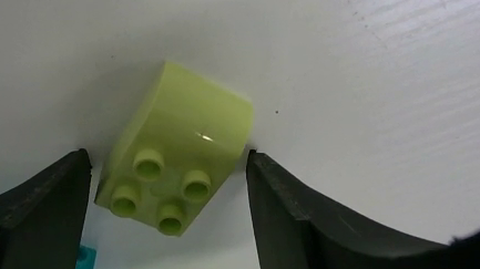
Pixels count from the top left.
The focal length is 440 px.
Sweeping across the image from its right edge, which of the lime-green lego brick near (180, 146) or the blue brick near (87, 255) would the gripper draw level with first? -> The lime-green lego brick.
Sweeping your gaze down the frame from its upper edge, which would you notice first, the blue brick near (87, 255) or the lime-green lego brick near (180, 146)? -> The lime-green lego brick.
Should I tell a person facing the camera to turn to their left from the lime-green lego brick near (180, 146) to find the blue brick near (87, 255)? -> No.
